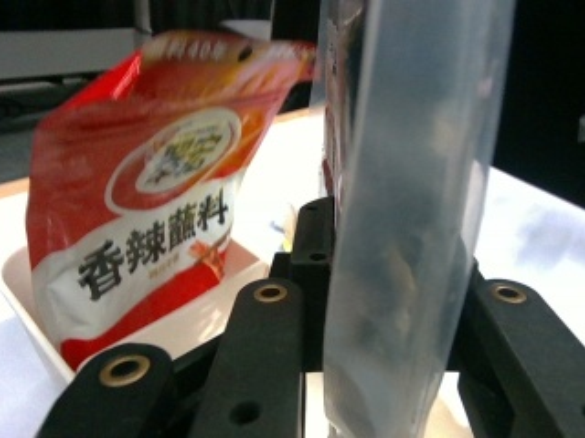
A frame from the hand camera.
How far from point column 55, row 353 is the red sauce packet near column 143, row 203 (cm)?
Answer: 7.6
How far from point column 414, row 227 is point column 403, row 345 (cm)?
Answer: 2.0
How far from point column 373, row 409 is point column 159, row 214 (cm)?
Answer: 18.0
